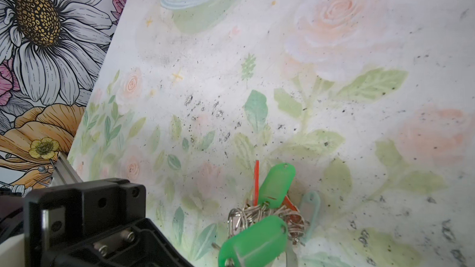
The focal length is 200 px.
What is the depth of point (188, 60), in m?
0.341
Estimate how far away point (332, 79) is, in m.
0.209
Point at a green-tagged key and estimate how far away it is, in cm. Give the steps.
Position in the image: (258, 244)
Endpoints: (243, 231), (266, 264)
Apparent span = √((266 - 243)² + (264 - 231)²) = 40 px
True span ≈ 2.2 cm
Distance from the camera = focal length × true span / apparent span = 200 × 2.2 / 40 = 11.0 cm
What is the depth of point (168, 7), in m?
0.405
